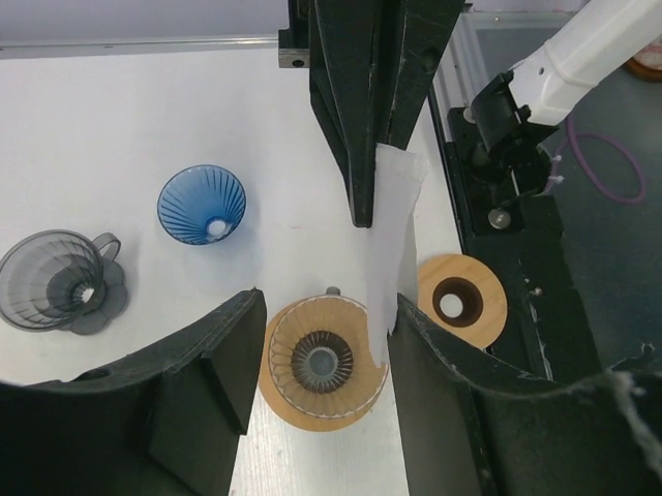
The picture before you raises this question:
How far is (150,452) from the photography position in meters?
0.062

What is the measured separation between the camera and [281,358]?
0.365m

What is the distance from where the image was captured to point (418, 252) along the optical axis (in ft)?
1.706

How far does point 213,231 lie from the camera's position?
509 millimetres

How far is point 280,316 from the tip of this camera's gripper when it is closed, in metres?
0.238

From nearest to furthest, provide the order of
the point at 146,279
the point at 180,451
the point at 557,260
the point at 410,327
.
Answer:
the point at 180,451
the point at 410,327
the point at 146,279
the point at 557,260

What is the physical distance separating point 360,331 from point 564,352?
0.281 meters

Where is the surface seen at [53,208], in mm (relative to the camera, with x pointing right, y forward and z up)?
(-358, 509, 55)

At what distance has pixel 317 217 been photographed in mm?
526

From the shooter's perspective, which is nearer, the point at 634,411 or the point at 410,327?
the point at 634,411

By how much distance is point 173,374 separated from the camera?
71 millimetres

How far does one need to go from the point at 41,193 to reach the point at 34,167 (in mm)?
41

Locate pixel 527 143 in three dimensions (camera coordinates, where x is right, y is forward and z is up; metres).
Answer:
(0.211, 0.443, 0.120)

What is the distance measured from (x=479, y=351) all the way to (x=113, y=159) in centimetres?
57.3

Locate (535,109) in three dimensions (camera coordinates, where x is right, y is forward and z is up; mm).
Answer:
(201, 404, 144)

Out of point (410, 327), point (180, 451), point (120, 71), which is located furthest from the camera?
point (120, 71)

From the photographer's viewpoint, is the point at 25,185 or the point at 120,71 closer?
the point at 25,185

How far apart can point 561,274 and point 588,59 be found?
268 mm

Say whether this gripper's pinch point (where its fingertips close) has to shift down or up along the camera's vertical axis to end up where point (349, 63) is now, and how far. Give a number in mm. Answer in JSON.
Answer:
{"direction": "up", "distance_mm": 88}

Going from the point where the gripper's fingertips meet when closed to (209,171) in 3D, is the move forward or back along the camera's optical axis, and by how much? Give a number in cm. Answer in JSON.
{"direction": "forward", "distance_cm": 30.4}

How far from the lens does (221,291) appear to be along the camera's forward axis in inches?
19.20

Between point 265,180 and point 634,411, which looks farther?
point 265,180

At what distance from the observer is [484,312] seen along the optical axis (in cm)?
47.3

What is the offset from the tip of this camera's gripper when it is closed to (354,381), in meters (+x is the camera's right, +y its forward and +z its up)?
(0.021, 0.209, -0.099)

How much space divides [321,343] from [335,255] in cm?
15.7

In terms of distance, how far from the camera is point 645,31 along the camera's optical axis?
12.89 inches

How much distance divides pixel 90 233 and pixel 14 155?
0.159 meters
